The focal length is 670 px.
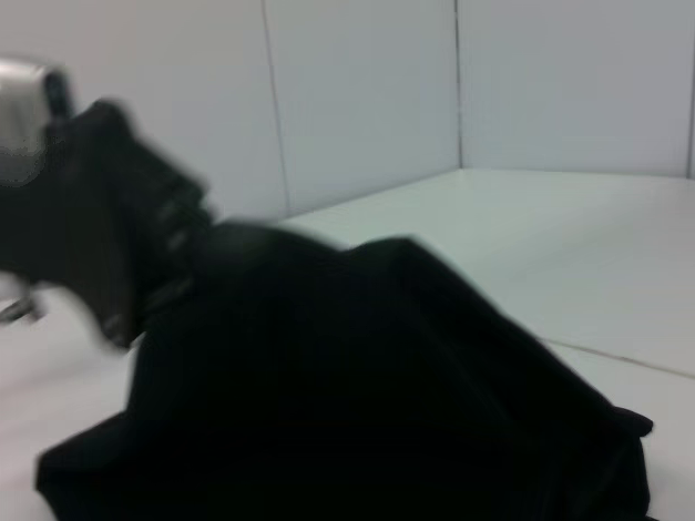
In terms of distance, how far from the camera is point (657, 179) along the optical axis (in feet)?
3.317

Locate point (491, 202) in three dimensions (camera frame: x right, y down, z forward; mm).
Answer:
(211, -85, 982)

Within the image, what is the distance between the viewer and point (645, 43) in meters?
0.970

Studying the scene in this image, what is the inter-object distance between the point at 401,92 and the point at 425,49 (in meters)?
0.088

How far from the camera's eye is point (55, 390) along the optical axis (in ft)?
1.690

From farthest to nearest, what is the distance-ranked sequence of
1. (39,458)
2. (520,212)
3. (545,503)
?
(520,212)
(39,458)
(545,503)

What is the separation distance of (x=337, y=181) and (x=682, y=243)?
0.538m

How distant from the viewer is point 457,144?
1252 mm

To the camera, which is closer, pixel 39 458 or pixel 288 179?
pixel 39 458

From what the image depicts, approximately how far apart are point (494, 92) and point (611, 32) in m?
0.225

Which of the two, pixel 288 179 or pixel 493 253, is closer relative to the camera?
pixel 493 253

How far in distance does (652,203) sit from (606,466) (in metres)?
0.634

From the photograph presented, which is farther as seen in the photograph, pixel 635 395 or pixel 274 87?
pixel 274 87

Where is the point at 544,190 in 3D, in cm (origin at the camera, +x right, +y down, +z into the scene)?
(30.1, -10.8, 102.5)

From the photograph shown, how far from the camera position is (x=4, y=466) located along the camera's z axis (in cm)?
41.5

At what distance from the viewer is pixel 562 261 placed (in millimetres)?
684

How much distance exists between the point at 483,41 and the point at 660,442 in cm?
92.9

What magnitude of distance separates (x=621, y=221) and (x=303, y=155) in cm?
46.4

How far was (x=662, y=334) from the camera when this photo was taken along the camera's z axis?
0.490 meters

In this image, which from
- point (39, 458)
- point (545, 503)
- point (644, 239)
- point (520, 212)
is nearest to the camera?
point (545, 503)

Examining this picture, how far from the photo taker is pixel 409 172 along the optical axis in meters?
1.185

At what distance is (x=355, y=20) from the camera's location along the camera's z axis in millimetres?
1034

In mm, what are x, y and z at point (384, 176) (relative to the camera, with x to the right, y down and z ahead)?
(63, -143, 1146)
